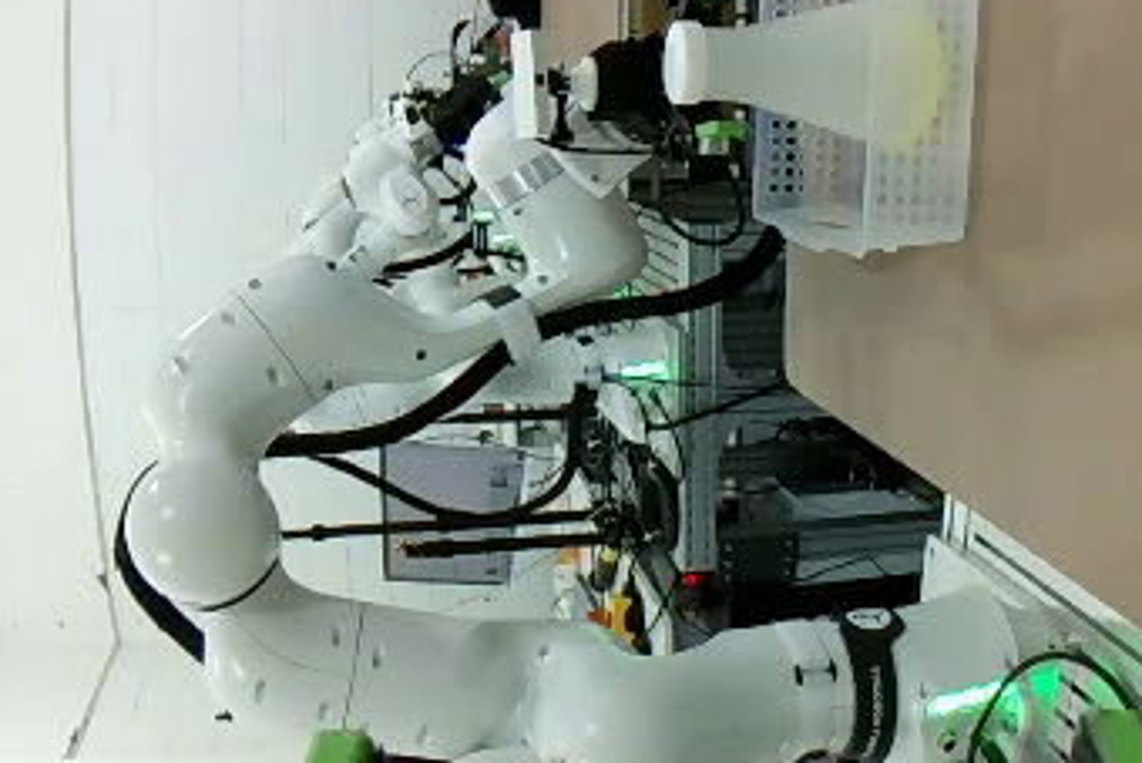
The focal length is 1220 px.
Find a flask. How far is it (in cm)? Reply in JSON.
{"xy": [864, 62], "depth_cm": 73.7}
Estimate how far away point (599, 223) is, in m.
0.931
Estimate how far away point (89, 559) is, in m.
3.961
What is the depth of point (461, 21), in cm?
368.9
